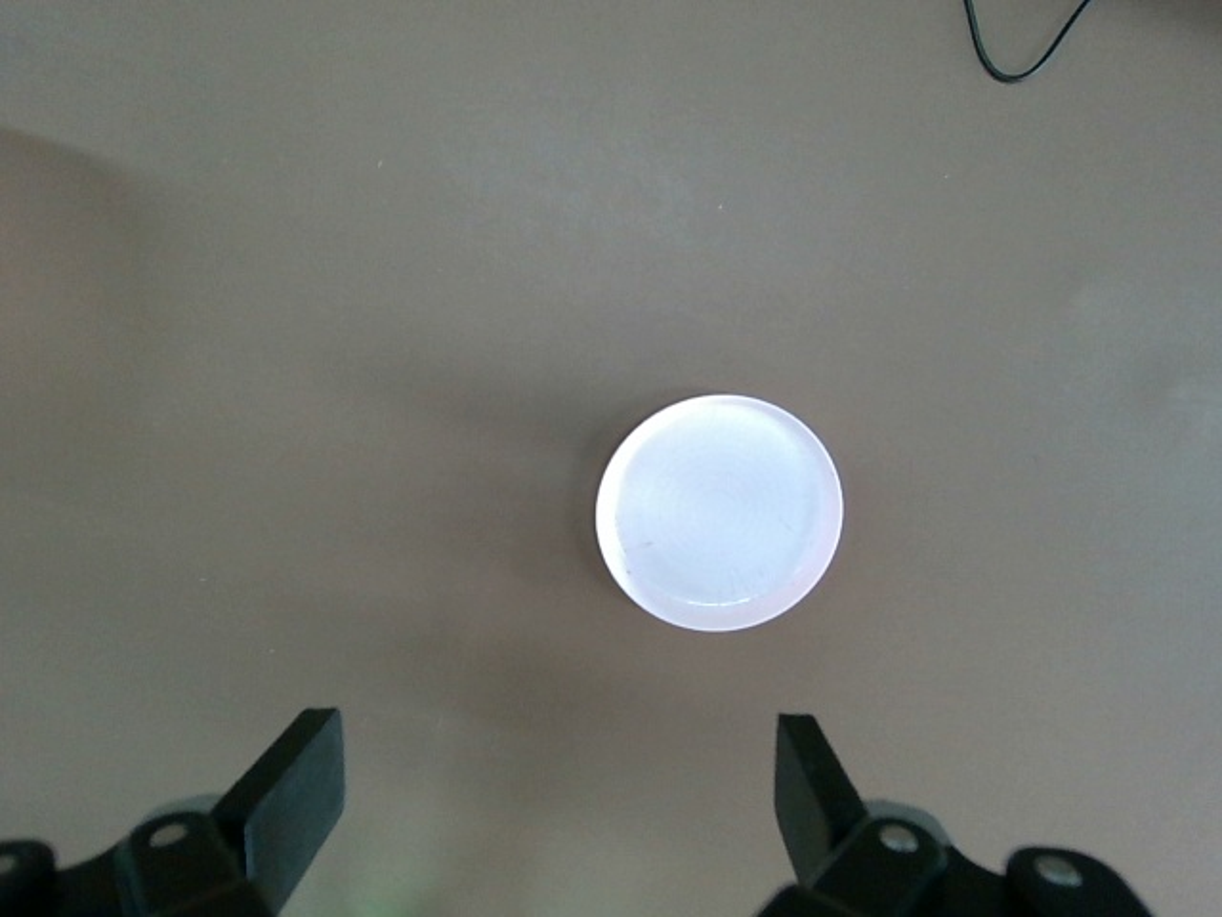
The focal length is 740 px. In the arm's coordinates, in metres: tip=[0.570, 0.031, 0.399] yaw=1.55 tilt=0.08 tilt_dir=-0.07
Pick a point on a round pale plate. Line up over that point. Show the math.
Round pale plate: at (718, 511)
Going straight down, the gripper lands at: (597, 434)
Error right in the image: about 0.091 m
Error up in the image: about -0.059 m
Image right, in the arm's axes = (cos(yaw), sin(yaw)) = (cos(1.55), sin(1.55)) = (0.021, 1.000)
Image up, in the arm's axes = (-sin(yaw), cos(yaw)) = (-1.000, 0.021)
Move = error right * image right + error up * image up = 0.091 * (0.021, 1.000) + (-0.059) * (-1.000, 0.021) = (0.061, 0.090) m
Target = tip + move = (0.570, 0.031) + (0.061, 0.090) = (0.631, 0.121) m
Distance to move = sqrt(0.061^2 + 0.090^2) = 0.109 m
Lined up to begin with (within 0.02 m)? 0.109 >= 0.02, so no
